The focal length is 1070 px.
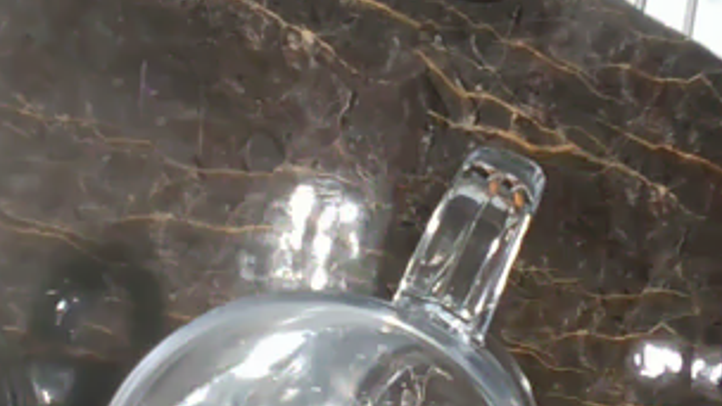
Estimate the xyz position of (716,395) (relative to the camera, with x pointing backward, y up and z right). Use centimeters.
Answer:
(-69.4, -12.4, 22.9)

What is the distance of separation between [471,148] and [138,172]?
189 mm

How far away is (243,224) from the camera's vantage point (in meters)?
0.43

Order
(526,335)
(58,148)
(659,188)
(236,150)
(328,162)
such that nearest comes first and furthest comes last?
(58,148), (236,150), (328,162), (526,335), (659,188)

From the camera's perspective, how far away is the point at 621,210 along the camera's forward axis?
62.0cm

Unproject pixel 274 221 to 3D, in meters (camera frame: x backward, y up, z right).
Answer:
(-0.446, -0.008, -0.036)

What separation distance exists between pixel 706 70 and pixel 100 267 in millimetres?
442

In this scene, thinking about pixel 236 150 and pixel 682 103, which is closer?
pixel 236 150

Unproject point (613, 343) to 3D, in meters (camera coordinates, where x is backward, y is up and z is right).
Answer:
(-0.615, -0.080, 0.145)

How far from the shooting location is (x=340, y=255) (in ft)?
1.55

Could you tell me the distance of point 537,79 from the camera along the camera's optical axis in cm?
56.8

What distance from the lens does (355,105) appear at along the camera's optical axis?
1.569ft

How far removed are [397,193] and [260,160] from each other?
0.266ft

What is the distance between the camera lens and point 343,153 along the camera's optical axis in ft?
1.55

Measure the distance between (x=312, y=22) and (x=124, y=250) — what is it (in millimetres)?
132

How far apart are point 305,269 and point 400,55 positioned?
4.41 inches

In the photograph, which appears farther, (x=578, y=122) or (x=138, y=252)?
(x=578, y=122)

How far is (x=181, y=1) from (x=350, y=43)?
8.8 cm

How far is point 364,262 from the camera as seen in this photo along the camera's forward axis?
0.48 m

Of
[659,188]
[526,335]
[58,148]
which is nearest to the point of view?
[58,148]

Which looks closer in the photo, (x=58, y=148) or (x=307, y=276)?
(x=58, y=148)

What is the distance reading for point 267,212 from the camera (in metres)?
0.44

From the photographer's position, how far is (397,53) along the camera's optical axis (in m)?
0.50
